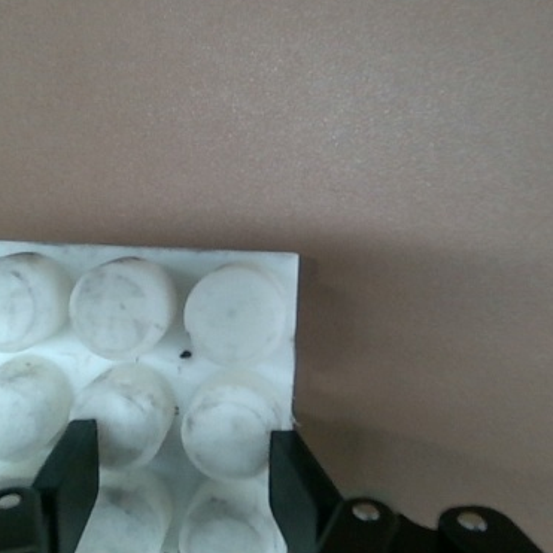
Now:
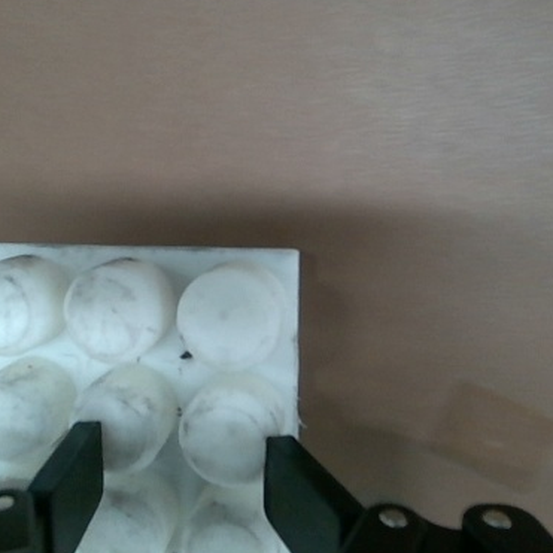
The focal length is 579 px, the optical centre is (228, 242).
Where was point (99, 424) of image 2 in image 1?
moved
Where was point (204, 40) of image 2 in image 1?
out of view
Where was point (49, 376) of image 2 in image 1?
moved
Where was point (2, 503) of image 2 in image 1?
on the gripper
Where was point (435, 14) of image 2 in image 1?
out of view
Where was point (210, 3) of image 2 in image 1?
out of view
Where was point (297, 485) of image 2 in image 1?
on the gripper
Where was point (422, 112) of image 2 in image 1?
out of view
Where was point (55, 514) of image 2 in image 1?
on the gripper
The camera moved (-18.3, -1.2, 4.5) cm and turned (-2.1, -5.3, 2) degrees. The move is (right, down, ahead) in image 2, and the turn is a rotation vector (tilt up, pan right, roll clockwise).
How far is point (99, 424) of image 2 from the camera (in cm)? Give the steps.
In image 1: it moved, so can't triangulate
Depth by eye: about 15.1 cm
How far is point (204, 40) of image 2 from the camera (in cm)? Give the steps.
In image 1: out of view, so can't triangulate
Depth by eye: about 16.1 cm
